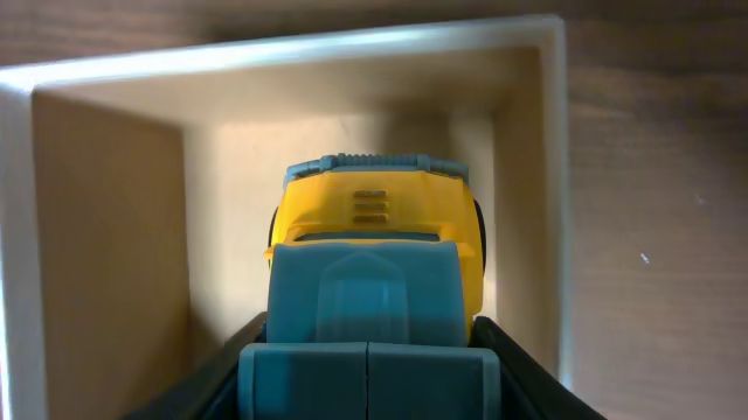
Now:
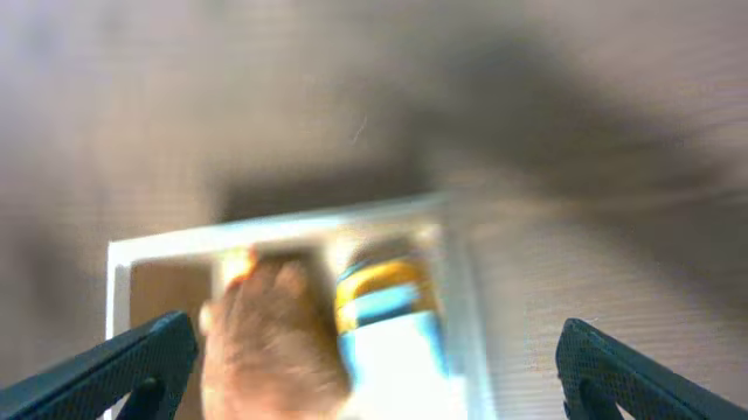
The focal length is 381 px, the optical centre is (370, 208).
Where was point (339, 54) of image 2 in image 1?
out of view
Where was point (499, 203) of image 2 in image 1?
[617, 69]
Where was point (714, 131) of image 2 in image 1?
out of view
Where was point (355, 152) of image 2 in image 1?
out of view
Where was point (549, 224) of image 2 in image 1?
[689, 110]
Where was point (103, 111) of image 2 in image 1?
out of view
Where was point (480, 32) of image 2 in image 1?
out of view
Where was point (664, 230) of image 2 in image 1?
out of view
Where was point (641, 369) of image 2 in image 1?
on the gripper
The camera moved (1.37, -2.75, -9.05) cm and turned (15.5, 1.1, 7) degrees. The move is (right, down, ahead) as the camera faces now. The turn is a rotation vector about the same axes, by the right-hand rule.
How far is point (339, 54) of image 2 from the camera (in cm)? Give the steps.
In image 1: out of view, so can't triangulate
Depth by eye ~ 34.4 cm
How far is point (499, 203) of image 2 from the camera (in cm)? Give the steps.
In image 1: (617, 69)
Lens distortion: small
Corrected for the turn = (617, 69) rotated by (-15.5, -1.1, -7) degrees = (580, 153)
Shift in x = 580 - 499 = 81 px
Pixels from centre = 580 - 370 = 210 px
Depth = (focal length * move right - pixels from centre * move ahead) / shift = (381 * 1.37 - 210 * (-9.05)) / 81 = (521.97 - (-1900.5)) / 81 = 2422.47 / 81 = 29.9 cm
